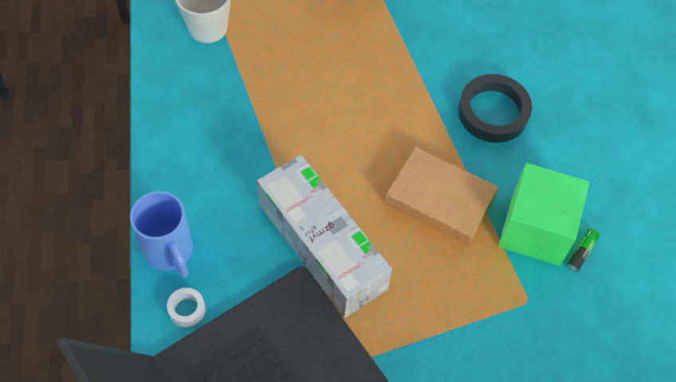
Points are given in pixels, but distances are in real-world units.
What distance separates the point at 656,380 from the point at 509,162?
1.175ft

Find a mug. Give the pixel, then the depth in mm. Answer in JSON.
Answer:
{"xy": [160, 222], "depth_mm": 1274}

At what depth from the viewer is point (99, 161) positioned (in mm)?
2351

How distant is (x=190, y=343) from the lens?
1.201 m

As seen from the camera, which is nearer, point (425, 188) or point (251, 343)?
point (251, 343)

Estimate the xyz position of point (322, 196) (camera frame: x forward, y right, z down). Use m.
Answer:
(1.238, -0.020, 0.007)

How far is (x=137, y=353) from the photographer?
115.2 centimetres

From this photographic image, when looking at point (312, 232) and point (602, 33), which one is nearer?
point (312, 232)

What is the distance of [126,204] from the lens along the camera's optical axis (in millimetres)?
2296

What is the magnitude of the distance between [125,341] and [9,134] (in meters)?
0.650

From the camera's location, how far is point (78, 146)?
2369mm

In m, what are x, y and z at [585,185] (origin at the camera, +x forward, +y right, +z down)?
(1.240, 0.327, -0.007)

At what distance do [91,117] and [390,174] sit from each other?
51.02 inches

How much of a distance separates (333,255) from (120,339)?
3.565 feet

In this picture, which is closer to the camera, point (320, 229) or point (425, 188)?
point (320, 229)

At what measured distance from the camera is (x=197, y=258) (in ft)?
4.166

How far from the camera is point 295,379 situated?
118.3 cm

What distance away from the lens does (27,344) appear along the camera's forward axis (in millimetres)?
2123
